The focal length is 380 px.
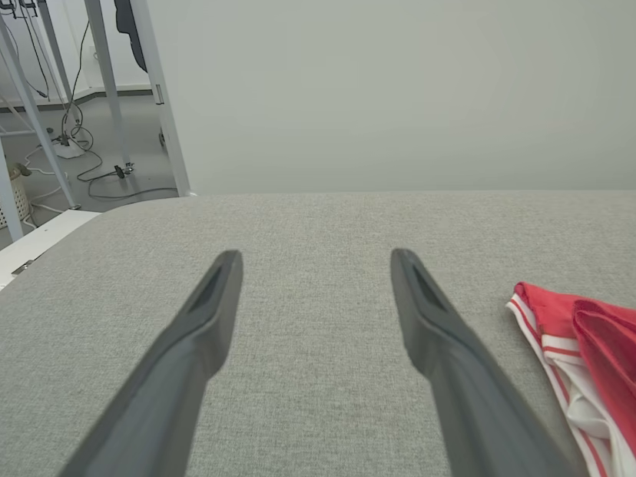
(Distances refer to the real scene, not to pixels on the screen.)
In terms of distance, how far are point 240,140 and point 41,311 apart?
18.42 inches

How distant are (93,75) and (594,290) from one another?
10.268ft

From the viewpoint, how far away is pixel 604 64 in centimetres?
56.2

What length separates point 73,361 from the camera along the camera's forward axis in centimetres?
25.6

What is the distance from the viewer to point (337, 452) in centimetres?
19.9

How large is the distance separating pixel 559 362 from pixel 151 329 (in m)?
0.271

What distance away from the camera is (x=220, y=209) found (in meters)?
0.448

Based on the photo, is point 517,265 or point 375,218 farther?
point 375,218

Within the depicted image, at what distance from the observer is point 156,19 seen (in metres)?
0.594

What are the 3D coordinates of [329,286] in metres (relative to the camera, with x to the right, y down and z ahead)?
(0.009, 0.039, 0.305)

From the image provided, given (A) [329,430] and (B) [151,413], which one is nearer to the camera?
(B) [151,413]

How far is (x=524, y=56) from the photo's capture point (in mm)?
569

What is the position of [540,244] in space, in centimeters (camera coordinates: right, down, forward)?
(20.0, 0.5, 34.2)

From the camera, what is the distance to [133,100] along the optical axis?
2.793 metres

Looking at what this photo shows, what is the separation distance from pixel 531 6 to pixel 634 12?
5.66 inches

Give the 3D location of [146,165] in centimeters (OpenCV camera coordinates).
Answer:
(-75.1, -32.3, 160.2)

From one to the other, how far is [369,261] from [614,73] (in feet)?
1.773

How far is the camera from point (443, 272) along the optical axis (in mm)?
313

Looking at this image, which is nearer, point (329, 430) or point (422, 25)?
point (329, 430)

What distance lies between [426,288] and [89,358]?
0.264 meters

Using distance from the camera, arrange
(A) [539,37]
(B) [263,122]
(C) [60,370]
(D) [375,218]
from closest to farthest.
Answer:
(C) [60,370] < (D) [375,218] < (A) [539,37] < (B) [263,122]

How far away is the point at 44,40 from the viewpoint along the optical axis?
82.28 inches

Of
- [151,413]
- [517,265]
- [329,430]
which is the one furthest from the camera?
[517,265]
